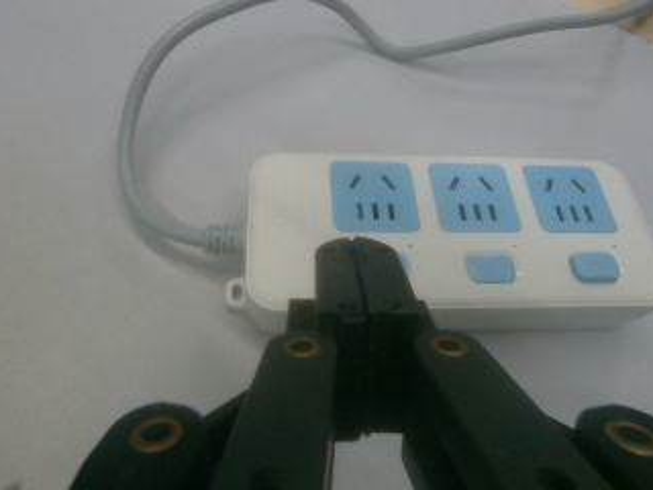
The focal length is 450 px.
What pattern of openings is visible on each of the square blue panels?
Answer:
Each panel has two slanted slots above a row of three vertical slots.
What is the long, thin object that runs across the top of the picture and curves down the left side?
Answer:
It is a grey electrical cable.
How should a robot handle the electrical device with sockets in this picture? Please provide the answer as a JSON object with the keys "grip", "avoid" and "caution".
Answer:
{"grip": "Hold the casing firmly by its sides", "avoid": "Do not insert the gripper tips into the socket openings or pull on the cord", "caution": "Ensure that it is unplugged and kept dry before moving it"}
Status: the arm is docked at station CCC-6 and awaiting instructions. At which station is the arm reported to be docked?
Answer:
The arm is reported to be docked at station CCC-6.
So how far away from us is the white plastic power strip near (456, 246) in this picture? [millimeters]
Answer:
173
